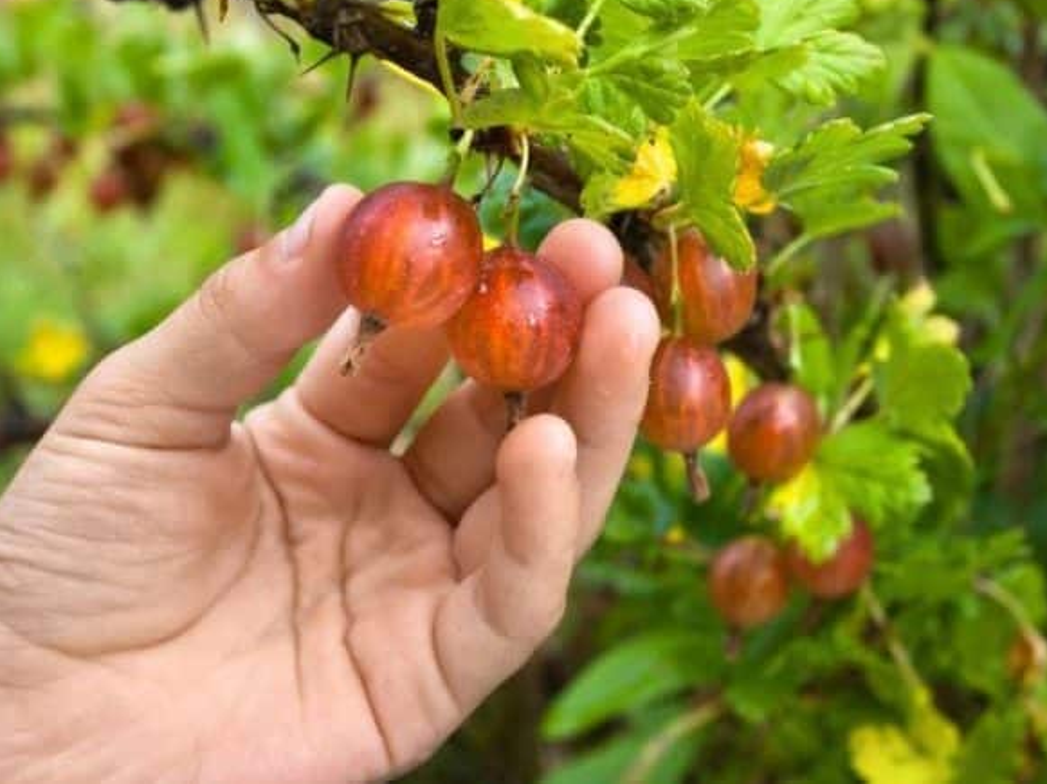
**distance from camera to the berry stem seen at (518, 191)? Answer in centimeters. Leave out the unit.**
30.9

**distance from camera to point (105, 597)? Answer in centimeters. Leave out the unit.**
38.4

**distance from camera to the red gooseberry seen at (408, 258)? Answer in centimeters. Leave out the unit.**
30.2

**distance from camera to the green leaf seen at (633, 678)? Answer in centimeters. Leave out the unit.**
45.8

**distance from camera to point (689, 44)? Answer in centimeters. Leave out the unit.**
30.4

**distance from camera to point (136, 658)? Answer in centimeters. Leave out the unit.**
39.5

